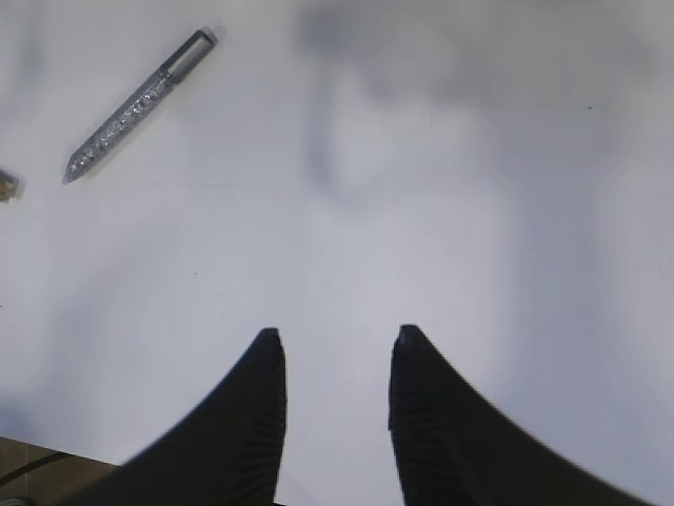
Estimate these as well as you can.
The silver glue pen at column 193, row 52 left of the gripper?
A. No B. Yes
B
What's the depth to the silver glue pen?
A. 18.7cm B. 30.1cm
B
vertical distance from gripper axis to the silver glue pen (gripper frame)?
A. down by 4.4cm B. up by 4.4cm
B
